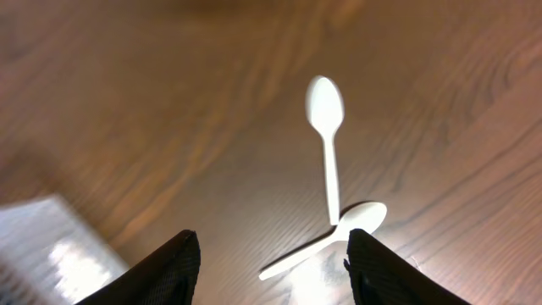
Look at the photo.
Input: What offset, measured in the gripper's frame, separates the fingertips from the white handle seen at x=296, y=257? Tell me briefly.
Output: 3.3 centimeters to the right, 18.3 centimeters down and 17.6 centimeters forward.
Input: From the wrist camera, does the spoon seen at x=364, y=216 show up left or right of the gripper? Tell me briefly.
Output: The spoon seen at x=364, y=216? right.
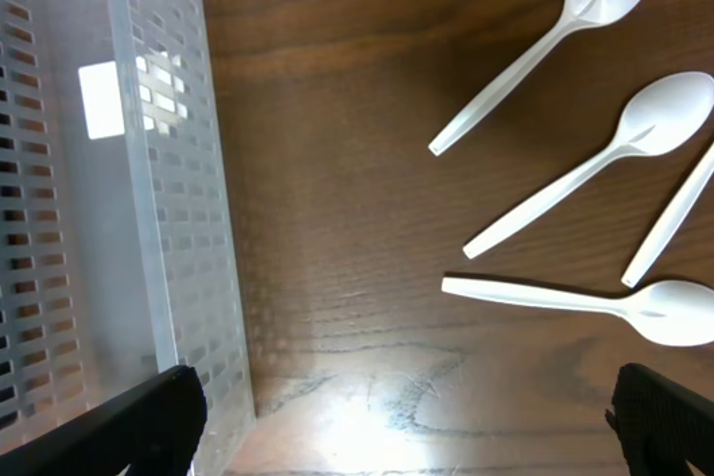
Input: From the wrist camera, does the white handle seen at x=683, y=200 show up left or right of the gripper? Tell me briefly.
Output: The white handle seen at x=683, y=200? right.
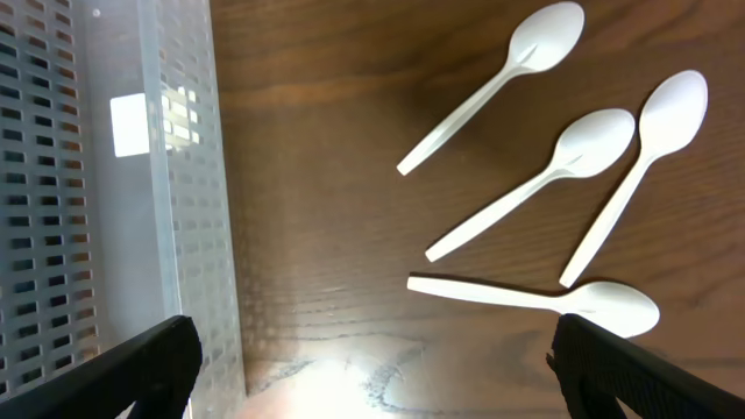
Input: From the wrist camera, does the white handle seen at x=463, y=112 show up left or right of the gripper? Tell me briefly.
Output: The white handle seen at x=463, y=112? right.
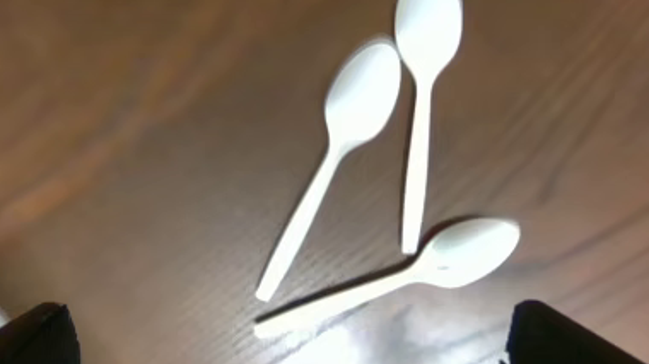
Input: From the wrist camera, does the white spoon seen at x=429, y=2 show up left or right of the gripper? Tell me briefly.
Output: The white spoon seen at x=429, y=2? right.
